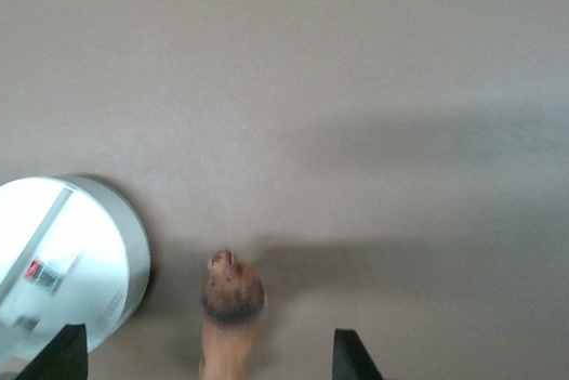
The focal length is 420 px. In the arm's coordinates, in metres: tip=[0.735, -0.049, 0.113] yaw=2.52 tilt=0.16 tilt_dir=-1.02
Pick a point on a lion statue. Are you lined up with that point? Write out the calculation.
Lion statue: pixel (230, 336)
Going straight down, the gripper lands at: (229, 317)
Gap right in the picture: about -0.001 m
Gap up in the picture: about -0.013 m
Picture right, in the arm's axes = (cos(yaw), sin(yaw)) = (cos(2.52), sin(2.52)) = (-0.813, 0.582)
Picture up, in the arm's axes = (-sin(yaw), cos(yaw)) = (-0.582, -0.813)
Move = gap right * picture right + gap up * picture up = -0.001 * (-0.813, 0.582) + (-0.013) * (-0.582, -0.813) = (0.008, 0.010) m
Goal = tip + move = (0.735, -0.049) + (0.008, 0.010) = (0.743, -0.039) m
Length of the move = sqrt(0.008^2 + 0.010^2) = 0.013 m
Lined up (within 0.02 m)? 0.013 < 0.02, so yes
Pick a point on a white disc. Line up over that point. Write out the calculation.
White disc: pixel (51, 256)
Going straight down, the gripper lands at: (229, 317)
Gap right in the picture: about -0.124 m
Gap up in the picture: about 0.022 m
Picture right, in the arm's axes = (cos(yaw), sin(yaw)) = (cos(2.52), sin(2.52)) = (-0.813, 0.582)
Picture up, in the arm's axes = (-sin(yaw), cos(yaw)) = (-0.582, -0.813)
Move = gap right * picture right + gap up * picture up = -0.124 * (-0.813, 0.582) + 0.022 * (-0.582, -0.813) = (0.088, -0.090) m
Goal = tip + move = (0.735, -0.049) + (0.088, -0.090) = (0.823, -0.139) m
Length of the move = sqrt(0.088^2 + (-0.090)^2) = 0.126 m
Lined up already (within 0.02 m)? 0.126 >= 0.02, so no
